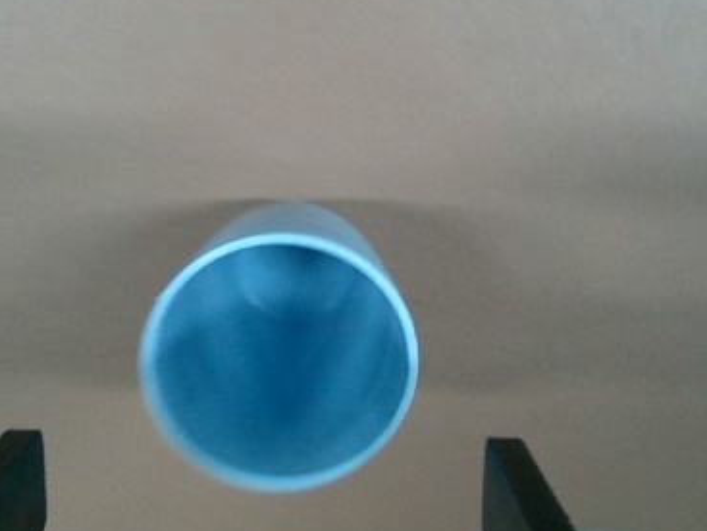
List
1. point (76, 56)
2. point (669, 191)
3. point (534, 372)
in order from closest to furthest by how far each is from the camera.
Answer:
point (76, 56) < point (669, 191) < point (534, 372)

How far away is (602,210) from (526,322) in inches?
2.18

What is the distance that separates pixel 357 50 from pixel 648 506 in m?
0.236

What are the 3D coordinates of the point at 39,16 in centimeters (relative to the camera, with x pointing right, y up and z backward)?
(-12.4, 9.8, -28.0)

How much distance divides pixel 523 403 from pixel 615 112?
128 millimetres

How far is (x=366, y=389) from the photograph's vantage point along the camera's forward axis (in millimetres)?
246

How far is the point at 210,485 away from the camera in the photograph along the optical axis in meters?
0.338

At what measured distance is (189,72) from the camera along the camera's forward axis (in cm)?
28.7

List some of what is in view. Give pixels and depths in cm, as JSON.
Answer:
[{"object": "cup", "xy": [278, 345], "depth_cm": 29.7}]

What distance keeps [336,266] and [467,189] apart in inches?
2.42

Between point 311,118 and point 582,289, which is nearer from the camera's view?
point 311,118

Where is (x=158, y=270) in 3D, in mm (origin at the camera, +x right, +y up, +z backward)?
(-81, -2, -310)

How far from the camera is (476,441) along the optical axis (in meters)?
0.335

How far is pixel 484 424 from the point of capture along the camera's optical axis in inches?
13.10

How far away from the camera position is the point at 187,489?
0.339 meters

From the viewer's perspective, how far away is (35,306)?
0.313 meters

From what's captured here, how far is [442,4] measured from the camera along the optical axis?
0.283m

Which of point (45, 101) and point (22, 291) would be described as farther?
point (22, 291)
